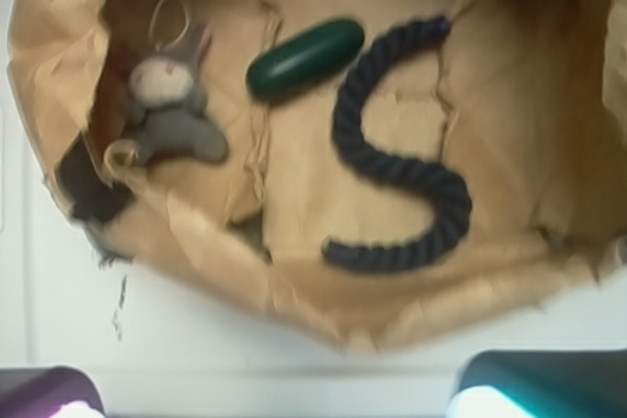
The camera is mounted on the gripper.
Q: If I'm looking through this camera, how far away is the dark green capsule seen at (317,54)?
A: Depth: 243 mm.
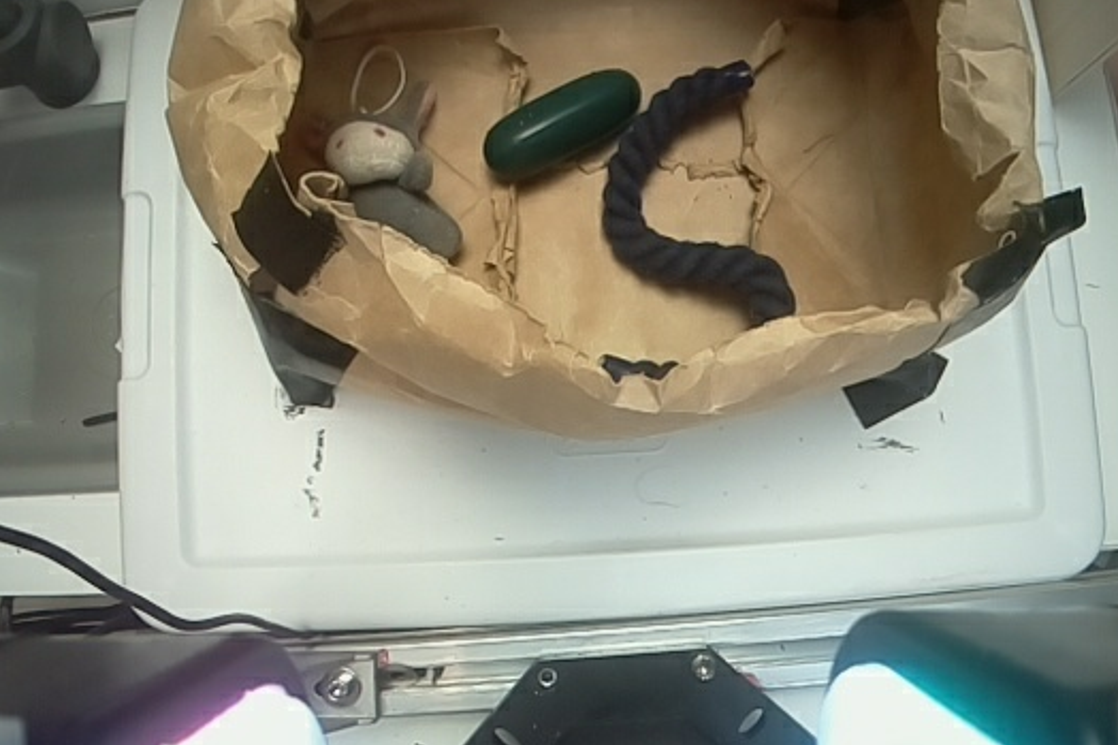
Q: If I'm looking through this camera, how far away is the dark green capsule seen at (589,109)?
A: Depth: 275 mm.
